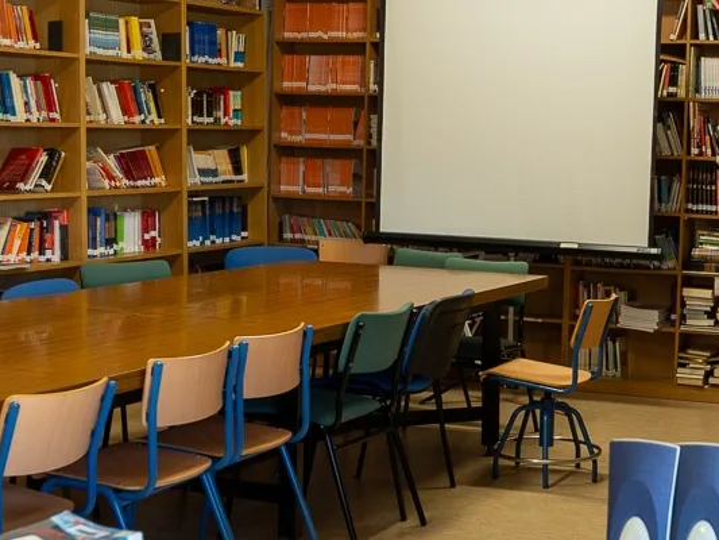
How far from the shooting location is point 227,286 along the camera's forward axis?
5.37 meters

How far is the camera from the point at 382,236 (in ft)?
24.2

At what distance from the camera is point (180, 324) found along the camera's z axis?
14.2 ft

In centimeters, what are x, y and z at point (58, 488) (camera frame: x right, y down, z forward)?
(-75, 55, 388)

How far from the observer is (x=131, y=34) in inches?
271

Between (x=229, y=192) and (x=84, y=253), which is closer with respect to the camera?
(x=84, y=253)

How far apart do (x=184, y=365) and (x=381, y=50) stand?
395 cm

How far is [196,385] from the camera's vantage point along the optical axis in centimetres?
359

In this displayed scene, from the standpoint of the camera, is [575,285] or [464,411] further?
[575,285]

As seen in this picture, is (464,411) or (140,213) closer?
(464,411)

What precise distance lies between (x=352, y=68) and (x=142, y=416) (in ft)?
14.2

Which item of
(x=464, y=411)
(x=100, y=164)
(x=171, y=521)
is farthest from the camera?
(x=100, y=164)

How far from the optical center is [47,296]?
498 cm

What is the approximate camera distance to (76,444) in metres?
3.25

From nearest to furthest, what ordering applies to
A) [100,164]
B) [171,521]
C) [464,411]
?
1. [171,521]
2. [464,411]
3. [100,164]

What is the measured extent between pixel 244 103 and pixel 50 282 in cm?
269

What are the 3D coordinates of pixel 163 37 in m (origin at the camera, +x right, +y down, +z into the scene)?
(-0.91, -1.10, 7.18)

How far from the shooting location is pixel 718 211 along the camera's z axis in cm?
687

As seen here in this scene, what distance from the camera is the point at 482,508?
497 centimetres

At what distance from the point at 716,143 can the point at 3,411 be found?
4567 mm

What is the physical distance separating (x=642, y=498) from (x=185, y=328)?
237 centimetres

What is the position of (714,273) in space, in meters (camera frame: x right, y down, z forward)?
(1.68, 0.02, 6.88)

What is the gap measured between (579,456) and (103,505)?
5.72 feet
